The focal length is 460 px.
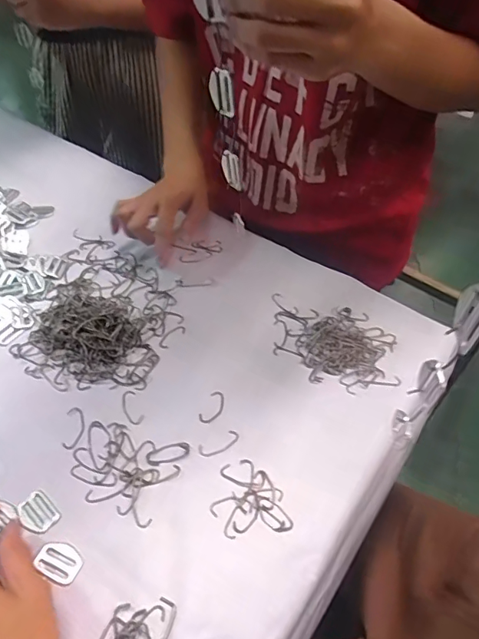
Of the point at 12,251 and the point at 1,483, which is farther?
the point at 12,251

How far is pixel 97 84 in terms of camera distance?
79.4 cm

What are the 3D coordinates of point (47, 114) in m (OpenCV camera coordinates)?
(-0.364, -0.389, 0.882)

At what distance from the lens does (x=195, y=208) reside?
1.769 feet

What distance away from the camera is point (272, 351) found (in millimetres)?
477

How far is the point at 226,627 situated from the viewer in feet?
1.042

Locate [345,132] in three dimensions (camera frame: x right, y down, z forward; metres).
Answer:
(0.113, -0.200, 0.497)

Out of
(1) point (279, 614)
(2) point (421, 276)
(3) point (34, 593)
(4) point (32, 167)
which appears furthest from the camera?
(2) point (421, 276)

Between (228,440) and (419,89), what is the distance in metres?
0.346

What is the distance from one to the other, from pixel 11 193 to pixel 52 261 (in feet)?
0.538

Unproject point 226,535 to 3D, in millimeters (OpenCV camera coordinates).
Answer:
(-10, 166, 357)

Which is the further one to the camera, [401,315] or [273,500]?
[401,315]

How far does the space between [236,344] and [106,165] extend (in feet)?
1.243

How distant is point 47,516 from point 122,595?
86 mm

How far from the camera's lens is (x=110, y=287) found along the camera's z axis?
0.527 m

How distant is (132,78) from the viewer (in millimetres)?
766

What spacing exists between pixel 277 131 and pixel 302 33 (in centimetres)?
24.6

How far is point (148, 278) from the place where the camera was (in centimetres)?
53.8

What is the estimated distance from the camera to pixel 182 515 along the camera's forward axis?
366mm

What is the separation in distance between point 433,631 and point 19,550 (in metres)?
0.346

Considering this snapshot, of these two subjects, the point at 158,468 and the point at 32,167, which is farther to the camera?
the point at 32,167

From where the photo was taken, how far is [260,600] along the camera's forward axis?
331 millimetres

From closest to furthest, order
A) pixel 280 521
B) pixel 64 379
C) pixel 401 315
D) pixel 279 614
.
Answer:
1. pixel 279 614
2. pixel 280 521
3. pixel 64 379
4. pixel 401 315
